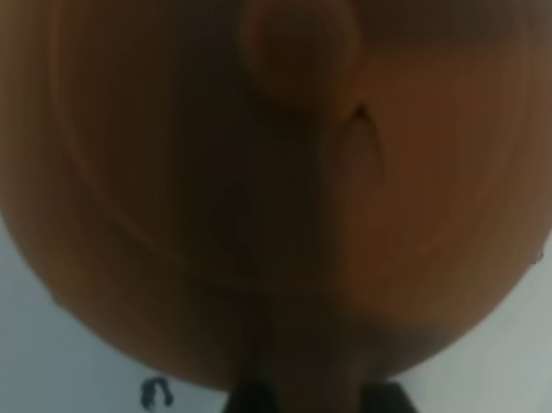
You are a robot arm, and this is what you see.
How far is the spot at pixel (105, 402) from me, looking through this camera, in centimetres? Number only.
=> 22
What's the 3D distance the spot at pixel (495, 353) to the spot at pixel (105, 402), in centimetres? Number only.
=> 14
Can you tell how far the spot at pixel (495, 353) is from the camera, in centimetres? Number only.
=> 30
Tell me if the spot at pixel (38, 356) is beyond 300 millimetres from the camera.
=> No
